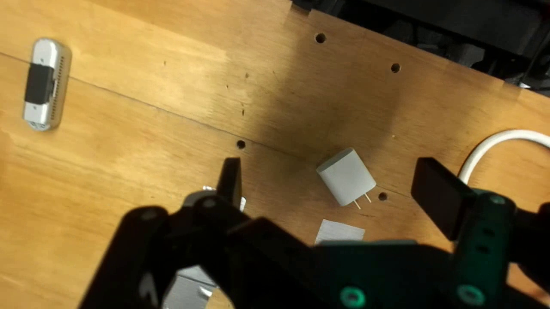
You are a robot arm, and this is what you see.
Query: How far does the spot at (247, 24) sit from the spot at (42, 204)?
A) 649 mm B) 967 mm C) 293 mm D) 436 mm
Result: C)
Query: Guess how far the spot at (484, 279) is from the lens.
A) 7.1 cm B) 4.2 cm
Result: A)
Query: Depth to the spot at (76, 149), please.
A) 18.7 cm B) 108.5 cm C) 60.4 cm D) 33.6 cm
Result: D)
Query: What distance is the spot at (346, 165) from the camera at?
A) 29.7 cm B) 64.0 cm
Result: A)
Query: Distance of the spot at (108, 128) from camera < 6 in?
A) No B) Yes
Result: A)
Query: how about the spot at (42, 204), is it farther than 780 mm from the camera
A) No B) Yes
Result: A)
